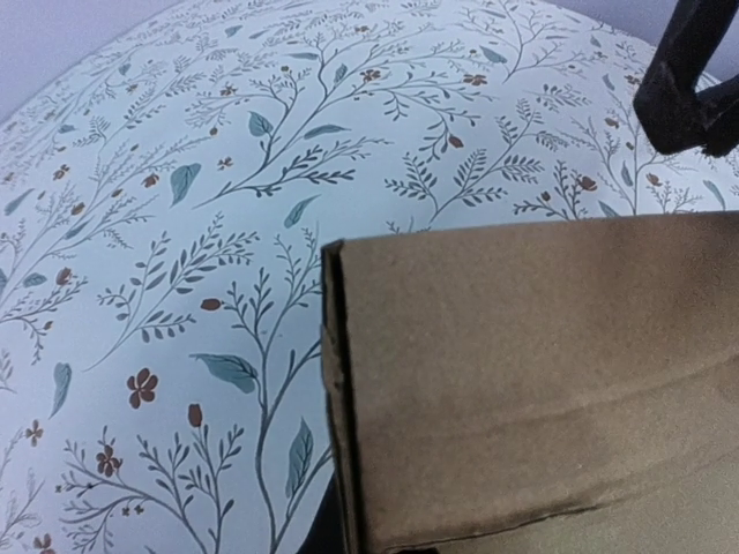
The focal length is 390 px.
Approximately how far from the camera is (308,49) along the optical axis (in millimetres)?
290

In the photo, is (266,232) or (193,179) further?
(193,179)

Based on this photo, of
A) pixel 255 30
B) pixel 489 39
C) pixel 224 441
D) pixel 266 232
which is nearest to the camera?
pixel 224 441

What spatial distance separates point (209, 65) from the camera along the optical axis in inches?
11.37

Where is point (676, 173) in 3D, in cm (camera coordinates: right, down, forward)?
(20.7, -6.5, 20.1)

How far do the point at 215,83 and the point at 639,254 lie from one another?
304 millimetres

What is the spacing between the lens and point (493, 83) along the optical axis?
9.89 inches

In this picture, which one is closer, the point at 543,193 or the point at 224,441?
the point at 224,441

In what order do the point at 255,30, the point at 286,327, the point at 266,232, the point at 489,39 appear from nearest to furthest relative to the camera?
the point at 286,327
the point at 266,232
the point at 489,39
the point at 255,30

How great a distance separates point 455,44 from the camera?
11.34 inches

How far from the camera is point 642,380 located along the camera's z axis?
0.160 ft

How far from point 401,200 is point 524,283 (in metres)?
0.138

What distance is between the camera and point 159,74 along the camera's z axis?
0.956 ft

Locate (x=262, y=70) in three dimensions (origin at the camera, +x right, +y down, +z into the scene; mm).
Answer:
(-81, -156, 274)

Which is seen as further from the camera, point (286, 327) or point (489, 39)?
point (489, 39)

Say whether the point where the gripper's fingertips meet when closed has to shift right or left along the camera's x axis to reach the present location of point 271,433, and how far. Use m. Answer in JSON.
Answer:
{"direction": "left", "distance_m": 0.035}

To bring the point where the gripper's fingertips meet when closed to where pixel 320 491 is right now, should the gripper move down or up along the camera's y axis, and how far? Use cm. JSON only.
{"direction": "down", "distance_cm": 2.4}

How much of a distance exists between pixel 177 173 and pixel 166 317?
98 mm

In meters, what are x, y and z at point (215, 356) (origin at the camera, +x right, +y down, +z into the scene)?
(-0.062, 0.035, 0.151)

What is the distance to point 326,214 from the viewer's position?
18.8 centimetres

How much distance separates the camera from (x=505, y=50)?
11.15 inches

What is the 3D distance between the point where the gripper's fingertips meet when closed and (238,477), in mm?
60

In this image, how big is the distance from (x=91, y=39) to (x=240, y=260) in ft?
1.457

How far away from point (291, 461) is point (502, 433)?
0.340 feet

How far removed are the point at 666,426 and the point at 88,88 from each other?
46.6 cm

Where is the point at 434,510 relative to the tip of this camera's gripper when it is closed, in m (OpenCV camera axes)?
(0.008, -0.023, -0.050)

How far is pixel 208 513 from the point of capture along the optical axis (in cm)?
11.7
